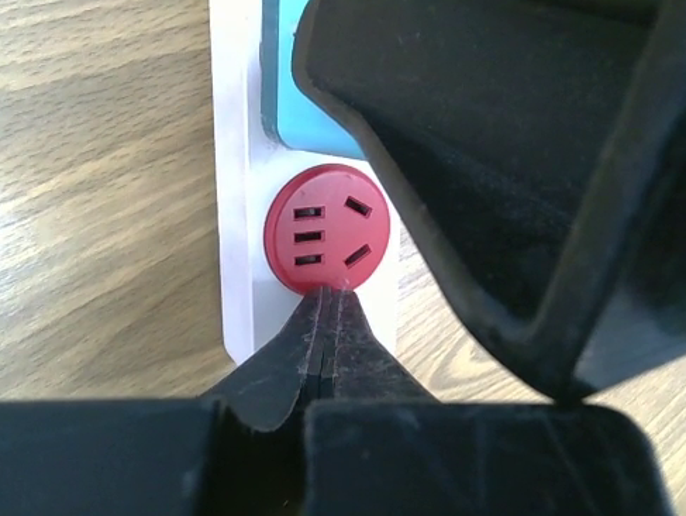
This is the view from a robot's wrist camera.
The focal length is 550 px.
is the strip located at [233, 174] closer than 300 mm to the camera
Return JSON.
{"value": true}
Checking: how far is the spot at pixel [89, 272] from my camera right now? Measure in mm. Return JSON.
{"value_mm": 147}
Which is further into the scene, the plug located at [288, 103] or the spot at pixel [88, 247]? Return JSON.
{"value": "spot at pixel [88, 247]"}
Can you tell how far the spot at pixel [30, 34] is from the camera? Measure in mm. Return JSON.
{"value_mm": 134}
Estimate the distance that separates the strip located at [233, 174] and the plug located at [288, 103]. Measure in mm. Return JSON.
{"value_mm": 36}
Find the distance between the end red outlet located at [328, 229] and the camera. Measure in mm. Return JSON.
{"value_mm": 140}
